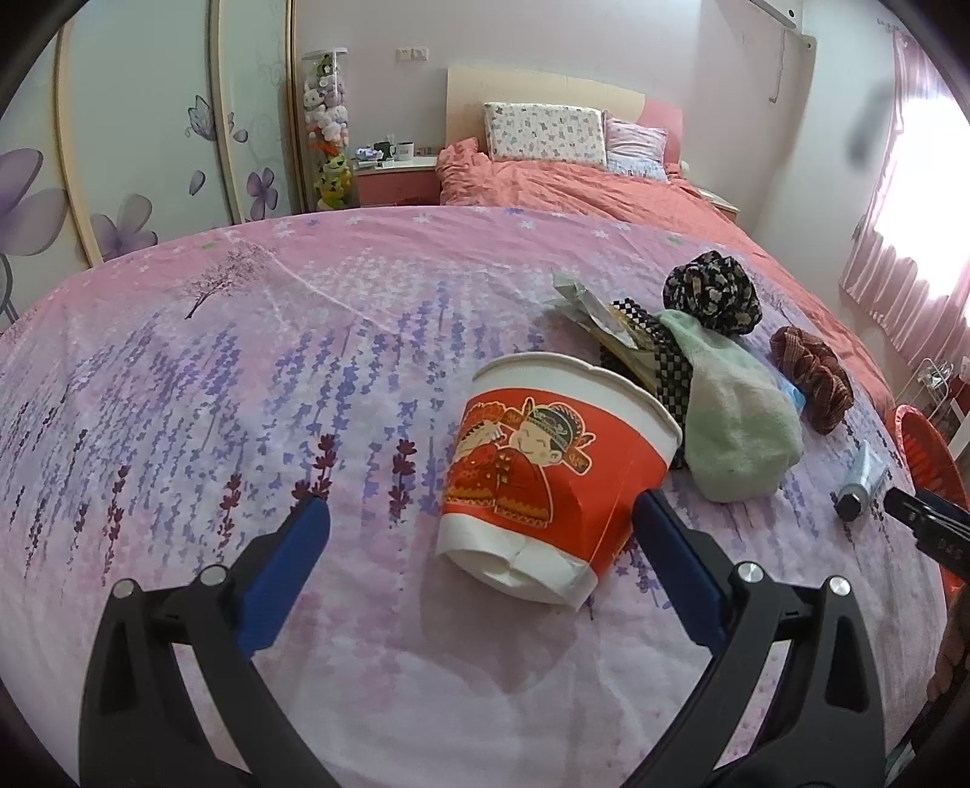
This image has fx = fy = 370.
Q: How wide does the hand have to open to take the red paper cup?
A: about 0.064m
Q: Tell which is farther away: the red paper cup or the checkered wrapper.
A: the checkered wrapper
